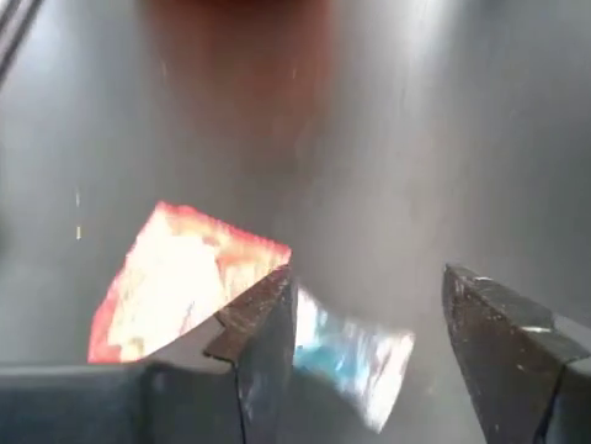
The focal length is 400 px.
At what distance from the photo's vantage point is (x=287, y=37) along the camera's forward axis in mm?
242

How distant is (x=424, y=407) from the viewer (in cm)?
17.7

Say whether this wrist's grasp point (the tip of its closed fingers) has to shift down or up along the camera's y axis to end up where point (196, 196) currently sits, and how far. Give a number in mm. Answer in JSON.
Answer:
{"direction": "up", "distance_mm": 31}

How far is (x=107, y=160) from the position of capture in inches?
8.55

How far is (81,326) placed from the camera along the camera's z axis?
19.1cm

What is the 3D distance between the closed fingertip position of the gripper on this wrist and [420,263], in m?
0.099

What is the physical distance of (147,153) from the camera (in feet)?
0.716

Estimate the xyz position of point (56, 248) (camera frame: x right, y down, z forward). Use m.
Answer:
(-0.115, 0.013, 0.203)

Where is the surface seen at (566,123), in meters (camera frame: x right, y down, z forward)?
(0.160, -0.058, 0.222)

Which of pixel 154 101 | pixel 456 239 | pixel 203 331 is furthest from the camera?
pixel 154 101

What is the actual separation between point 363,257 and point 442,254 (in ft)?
0.133

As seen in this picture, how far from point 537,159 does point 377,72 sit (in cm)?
10.5

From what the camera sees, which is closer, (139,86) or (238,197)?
(238,197)

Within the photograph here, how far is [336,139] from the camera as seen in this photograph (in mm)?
220

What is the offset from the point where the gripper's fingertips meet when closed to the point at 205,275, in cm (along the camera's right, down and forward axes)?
(-6.1, 0.7, 8.2)

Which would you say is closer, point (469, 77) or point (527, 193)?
point (527, 193)

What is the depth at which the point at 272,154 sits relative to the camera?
0.217m

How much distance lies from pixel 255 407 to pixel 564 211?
20.7 cm

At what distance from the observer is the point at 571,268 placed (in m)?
0.195

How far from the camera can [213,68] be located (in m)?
0.235

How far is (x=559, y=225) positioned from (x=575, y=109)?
0.253 feet

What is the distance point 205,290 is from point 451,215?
0.129m

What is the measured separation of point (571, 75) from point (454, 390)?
0.201m

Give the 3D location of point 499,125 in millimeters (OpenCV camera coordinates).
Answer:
(118, -56, 222)

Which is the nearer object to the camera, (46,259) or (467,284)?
(467,284)

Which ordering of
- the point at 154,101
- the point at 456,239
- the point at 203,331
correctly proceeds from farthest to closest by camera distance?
the point at 154,101, the point at 456,239, the point at 203,331

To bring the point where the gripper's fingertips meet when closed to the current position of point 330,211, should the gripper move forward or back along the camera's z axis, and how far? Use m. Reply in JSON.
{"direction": "forward", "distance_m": 0.099}
